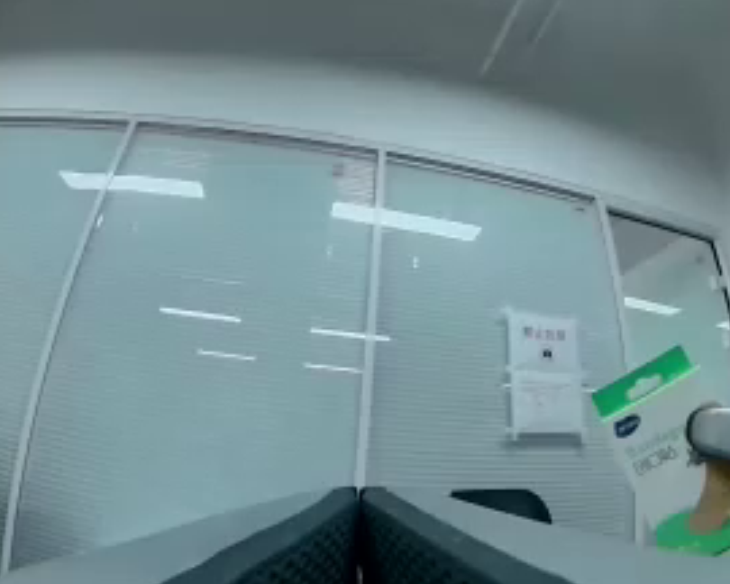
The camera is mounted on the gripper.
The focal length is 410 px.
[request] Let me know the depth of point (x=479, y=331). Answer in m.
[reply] 1.608 meters
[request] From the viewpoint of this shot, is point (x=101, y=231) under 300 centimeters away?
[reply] yes
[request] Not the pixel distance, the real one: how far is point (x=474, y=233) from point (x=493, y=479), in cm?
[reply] 103.1 centimeters
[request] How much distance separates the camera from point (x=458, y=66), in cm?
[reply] 222.5 centimeters
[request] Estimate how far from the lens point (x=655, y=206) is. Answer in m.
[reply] 2.120 meters
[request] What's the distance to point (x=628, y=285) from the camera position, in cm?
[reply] 188.9 centimeters
